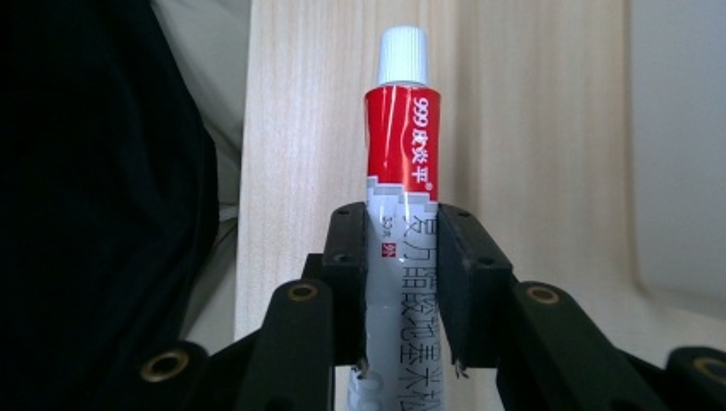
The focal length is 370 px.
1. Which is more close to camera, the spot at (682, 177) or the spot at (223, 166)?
spot at (682, 177)
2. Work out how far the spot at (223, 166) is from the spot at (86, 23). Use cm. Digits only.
11.7
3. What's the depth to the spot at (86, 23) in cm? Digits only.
22.7
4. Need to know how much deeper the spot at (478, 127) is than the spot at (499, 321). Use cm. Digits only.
8.5
